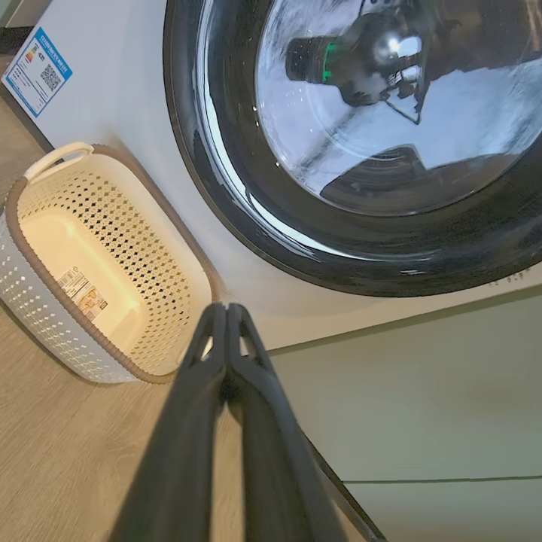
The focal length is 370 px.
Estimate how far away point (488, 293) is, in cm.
44.4
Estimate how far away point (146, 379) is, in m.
0.410
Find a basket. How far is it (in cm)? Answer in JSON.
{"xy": [96, 266], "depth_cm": 58.3}
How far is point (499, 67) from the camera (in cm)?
33.5
